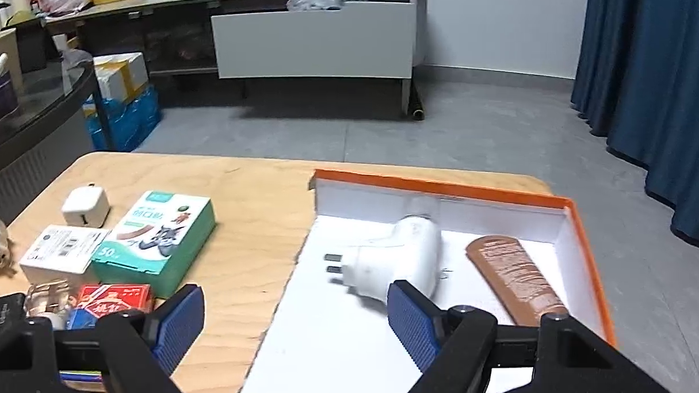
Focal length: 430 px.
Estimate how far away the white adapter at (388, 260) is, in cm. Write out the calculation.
Actual size ≈ 6.9 cm
Endpoints: (340, 266), (439, 254)
Size in the image = √((439 − 340)² + (266 − 254)²) = 100 px
Distance from the camera = focal length × actual size ÷ size in the image = 430 × 6.9 ÷ 100 = 29.7 cm
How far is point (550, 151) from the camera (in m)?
1.213
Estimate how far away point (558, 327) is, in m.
0.079
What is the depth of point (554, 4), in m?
1.374
